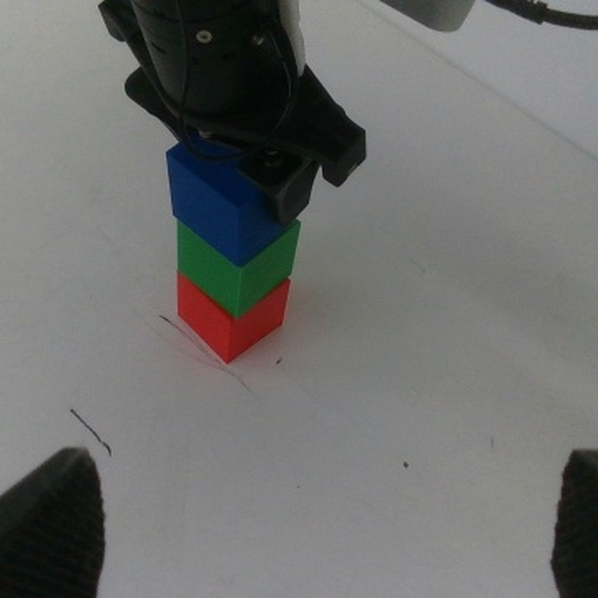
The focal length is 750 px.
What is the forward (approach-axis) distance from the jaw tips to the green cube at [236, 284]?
290 millimeters
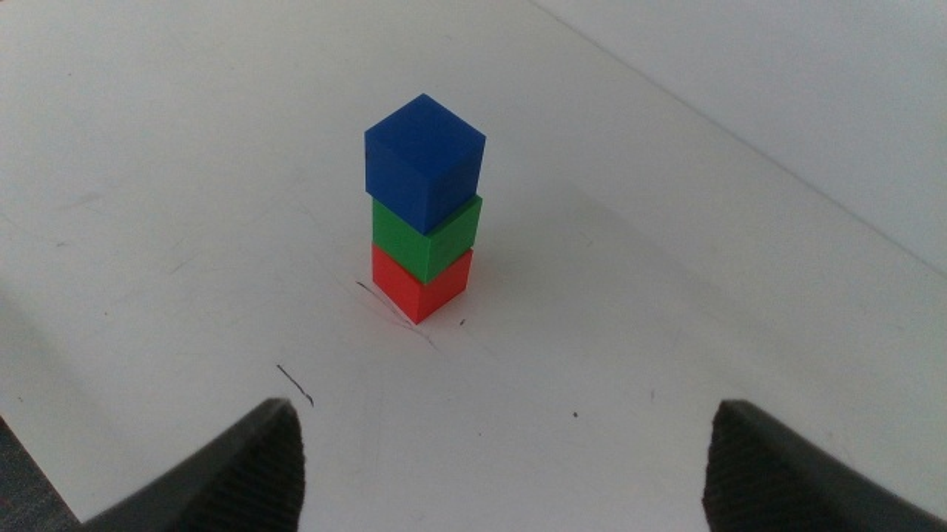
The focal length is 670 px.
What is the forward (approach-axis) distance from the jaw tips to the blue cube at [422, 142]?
274 millimeters
